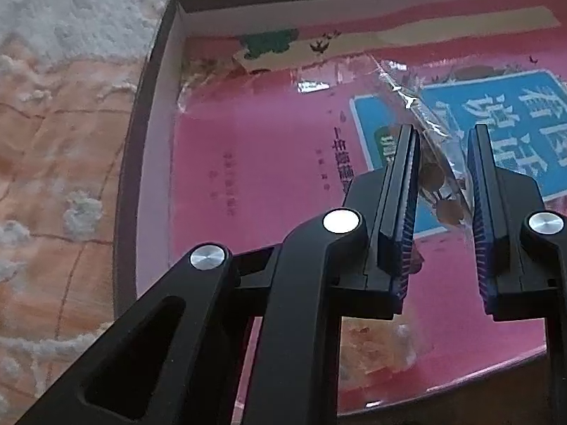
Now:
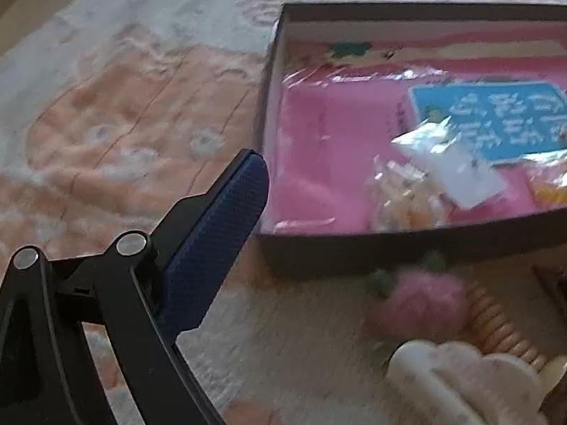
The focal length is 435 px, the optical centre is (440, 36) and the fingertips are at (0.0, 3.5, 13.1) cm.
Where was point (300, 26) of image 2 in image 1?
[201, 17]
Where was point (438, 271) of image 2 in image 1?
out of view
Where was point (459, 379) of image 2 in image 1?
out of view
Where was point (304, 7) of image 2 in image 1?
out of view
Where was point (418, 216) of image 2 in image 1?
[377, 351]
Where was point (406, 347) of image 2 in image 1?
out of view
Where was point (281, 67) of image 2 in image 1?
[171, 82]
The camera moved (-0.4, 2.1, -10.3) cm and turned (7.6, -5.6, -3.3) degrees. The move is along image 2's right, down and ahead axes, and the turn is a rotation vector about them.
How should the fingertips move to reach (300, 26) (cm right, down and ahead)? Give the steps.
Same point in image 1: (201, 17)
Lens distortion: too large to triangulate
Depth ≈ 35.0 cm
Right of the camera ≈ -11.7 cm
Down from the camera ≈ -0.9 cm
From the fingertips = (right, down, depth) - fingertips = (-11.7, -0.9, 35.0) - (0.0, 3.5, 13.1) = (-11.7, -4.4, 21.9) cm
Between the fingers? no
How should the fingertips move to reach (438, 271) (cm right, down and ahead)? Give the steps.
Same point in image 1: out of view, so can't triangulate
Depth ≈ 16.1 cm
Right of the camera ≈ -0.1 cm
Down from the camera ≈ 9.7 cm
From the fingertips = (right, down, depth) - fingertips = (-0.1, 9.7, 16.1) - (0.0, 3.5, 13.1) = (-0.1, 6.2, 3.0) cm
Between the fingers? no
